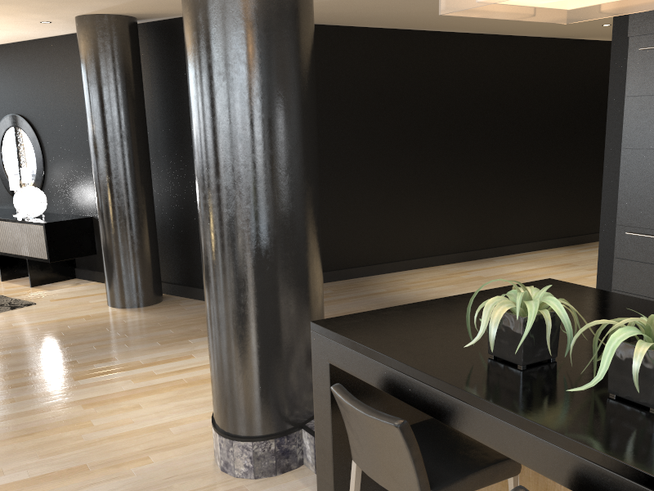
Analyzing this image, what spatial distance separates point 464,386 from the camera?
6.02 feet

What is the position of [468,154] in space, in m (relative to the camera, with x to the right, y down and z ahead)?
(1.75, -1.11, 8.95)

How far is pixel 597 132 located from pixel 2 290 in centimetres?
788

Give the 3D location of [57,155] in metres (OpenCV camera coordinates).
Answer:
(-3.13, -1.04, 8.67)

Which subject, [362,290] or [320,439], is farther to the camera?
[362,290]

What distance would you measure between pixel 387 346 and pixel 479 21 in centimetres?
634

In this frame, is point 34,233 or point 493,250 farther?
point 493,250

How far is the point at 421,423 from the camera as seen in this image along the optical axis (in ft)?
7.85

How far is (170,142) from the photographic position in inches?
292

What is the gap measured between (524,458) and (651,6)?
4.67ft

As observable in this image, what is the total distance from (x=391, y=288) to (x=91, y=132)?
132 inches

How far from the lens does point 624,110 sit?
4956 millimetres

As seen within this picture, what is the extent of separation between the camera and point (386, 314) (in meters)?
2.58

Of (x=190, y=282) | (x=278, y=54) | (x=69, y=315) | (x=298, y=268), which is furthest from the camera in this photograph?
(x=190, y=282)

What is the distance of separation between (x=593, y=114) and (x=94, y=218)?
666cm

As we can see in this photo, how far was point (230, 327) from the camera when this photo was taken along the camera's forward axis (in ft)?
11.4

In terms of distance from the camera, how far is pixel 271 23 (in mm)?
3329

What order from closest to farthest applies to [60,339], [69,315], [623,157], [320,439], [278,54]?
[320,439] → [278,54] → [623,157] → [60,339] → [69,315]

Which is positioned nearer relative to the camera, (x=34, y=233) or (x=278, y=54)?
(x=278, y=54)

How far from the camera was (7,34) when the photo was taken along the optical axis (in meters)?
8.15

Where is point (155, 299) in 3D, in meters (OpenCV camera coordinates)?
(-1.74, 0.56, 7.38)

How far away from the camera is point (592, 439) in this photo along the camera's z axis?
149cm

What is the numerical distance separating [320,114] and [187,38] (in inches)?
179
